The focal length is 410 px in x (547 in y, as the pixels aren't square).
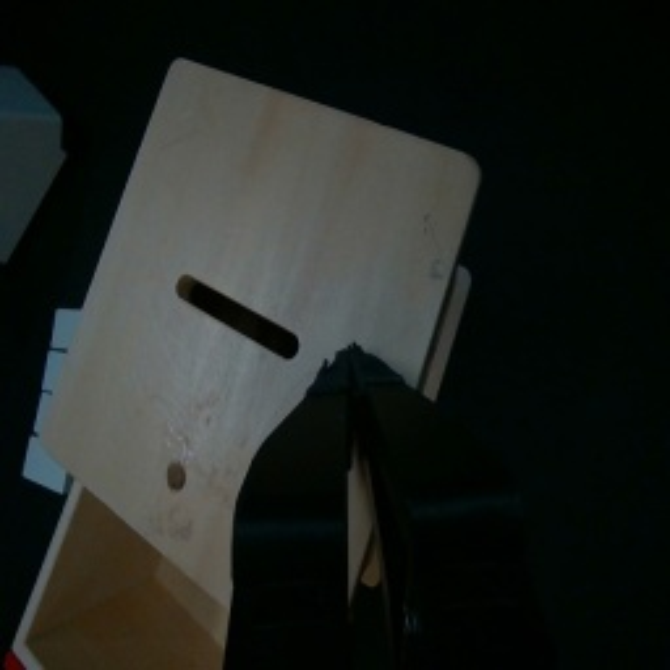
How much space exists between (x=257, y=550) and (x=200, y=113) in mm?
144

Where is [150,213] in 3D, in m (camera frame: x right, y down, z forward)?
(-0.077, -0.037, 0.169)

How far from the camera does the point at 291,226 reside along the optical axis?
15.1 centimetres

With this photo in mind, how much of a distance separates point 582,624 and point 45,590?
0.925 ft

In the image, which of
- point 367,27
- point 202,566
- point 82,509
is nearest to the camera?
point 202,566

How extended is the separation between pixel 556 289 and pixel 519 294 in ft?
0.07

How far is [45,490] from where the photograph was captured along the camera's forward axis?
1.076ft

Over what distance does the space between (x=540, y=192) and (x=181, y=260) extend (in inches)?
8.48

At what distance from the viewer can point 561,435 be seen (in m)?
0.23

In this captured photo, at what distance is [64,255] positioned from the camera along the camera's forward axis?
13.87 inches

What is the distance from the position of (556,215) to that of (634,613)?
17.0 cm

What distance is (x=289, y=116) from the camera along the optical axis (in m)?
0.16

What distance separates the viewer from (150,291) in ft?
0.54

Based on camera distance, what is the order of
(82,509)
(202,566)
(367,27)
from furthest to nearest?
1. (367,27)
2. (82,509)
3. (202,566)

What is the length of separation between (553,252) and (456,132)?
86 mm

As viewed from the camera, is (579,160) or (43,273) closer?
(579,160)

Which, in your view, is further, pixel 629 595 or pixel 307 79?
pixel 307 79

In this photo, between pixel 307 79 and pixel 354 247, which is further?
pixel 307 79

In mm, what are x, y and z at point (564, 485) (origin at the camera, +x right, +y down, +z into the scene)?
(128, 65, 231)

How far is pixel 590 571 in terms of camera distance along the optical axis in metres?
0.22

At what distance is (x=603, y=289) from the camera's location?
0.24 meters

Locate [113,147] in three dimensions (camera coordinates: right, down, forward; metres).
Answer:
(-0.193, -0.120, 0.353)

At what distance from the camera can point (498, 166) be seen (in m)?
0.27
